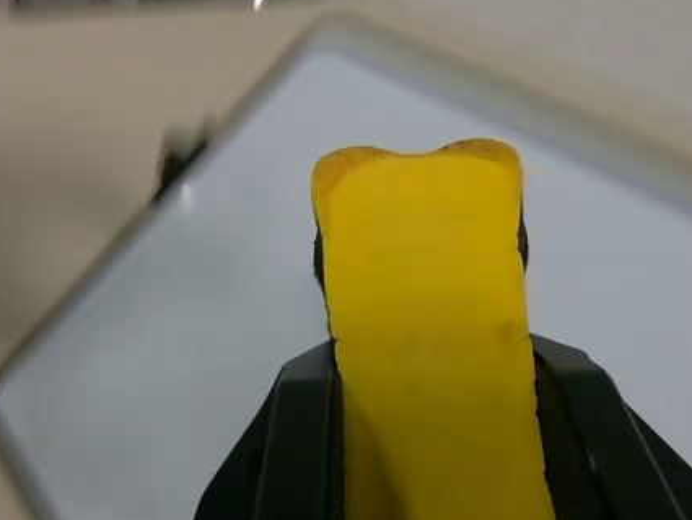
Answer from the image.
Euclidean distance the eraser at x=430, y=387 to point x=512, y=181 = 3.4 centimeters.
camera depth of the eraser at x=430, y=387 = 8.0 centimeters.
point x=367, y=279 camera depth = 8.8 centimeters.
point x=26, y=418 camera range = 22.9 centimeters.
measured depth of point x=512, y=181 = 9.5 centimeters.
